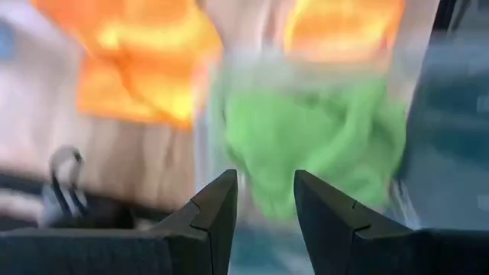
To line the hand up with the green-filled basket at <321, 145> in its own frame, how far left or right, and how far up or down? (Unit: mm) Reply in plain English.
The alignment correction needed for the green-filled basket at <321, 145> in the gripper frame is 89 mm right and 64 mm down.
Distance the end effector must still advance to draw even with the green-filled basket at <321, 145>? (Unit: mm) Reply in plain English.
Depth-wise, along the approach, the green-filled basket at <321, 145> lies in front of the fingers by 211 mm.
